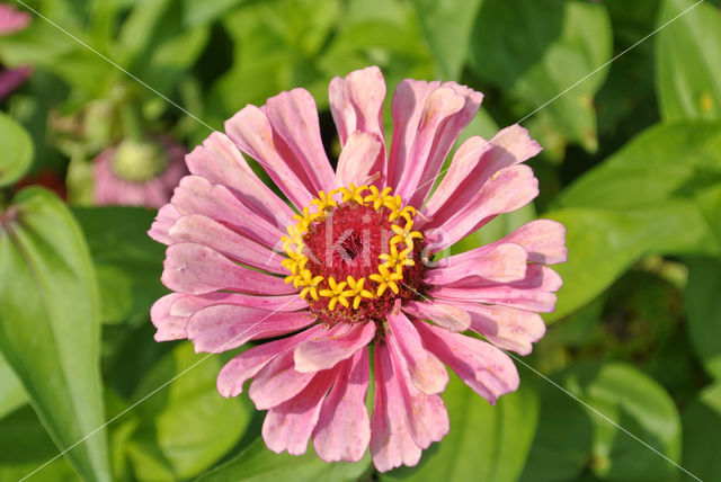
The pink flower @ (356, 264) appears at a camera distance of 16.9 centimetres.
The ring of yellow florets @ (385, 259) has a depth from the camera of 16.7 centimetres.
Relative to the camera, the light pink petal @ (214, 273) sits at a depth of 16.0 centimetres.
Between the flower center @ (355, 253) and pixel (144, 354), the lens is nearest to the flower center @ (355, 253).
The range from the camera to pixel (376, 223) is 17.1 centimetres.
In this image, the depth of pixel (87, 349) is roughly 17.6 centimetres.
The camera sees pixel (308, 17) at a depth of 24.2 centimetres.
